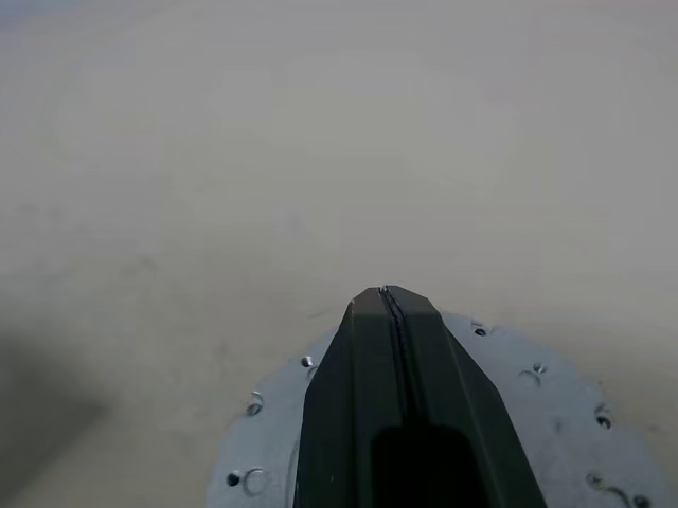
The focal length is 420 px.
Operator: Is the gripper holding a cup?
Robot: No, there is no cup in the gripper.
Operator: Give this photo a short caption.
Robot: Dark gripper above a blurry pale surface
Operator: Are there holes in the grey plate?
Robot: Yes, the grey plate has several small holes in it.
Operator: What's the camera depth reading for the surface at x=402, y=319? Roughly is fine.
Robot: It's about 3 inches away.
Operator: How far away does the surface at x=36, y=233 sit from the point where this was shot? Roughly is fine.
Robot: 8 inches or so.
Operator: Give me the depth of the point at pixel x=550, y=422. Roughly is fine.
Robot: Depth: 3 inches.
